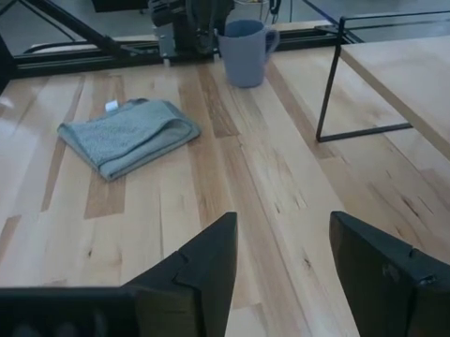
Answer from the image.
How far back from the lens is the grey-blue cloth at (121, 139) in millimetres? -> 446
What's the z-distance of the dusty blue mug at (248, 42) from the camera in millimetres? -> 530
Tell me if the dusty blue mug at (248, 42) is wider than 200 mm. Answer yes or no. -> No.
